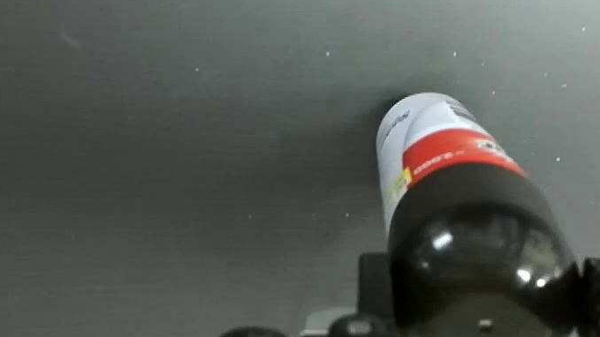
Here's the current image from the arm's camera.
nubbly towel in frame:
No
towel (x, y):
Not in this picture
